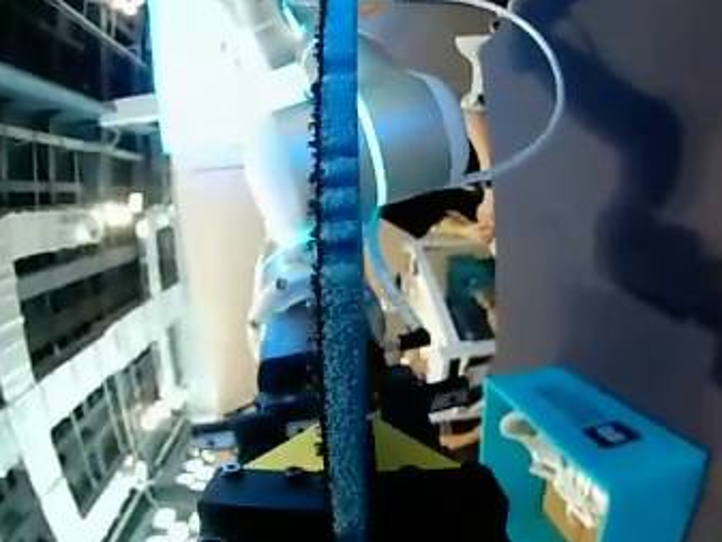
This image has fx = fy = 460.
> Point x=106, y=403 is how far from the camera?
5.56 metres
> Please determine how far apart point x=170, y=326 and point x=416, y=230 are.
6.02 metres
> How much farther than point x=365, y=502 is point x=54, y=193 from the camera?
5.00 metres
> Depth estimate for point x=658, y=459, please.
0.37 metres
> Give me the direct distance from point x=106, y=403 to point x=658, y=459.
6.75 metres
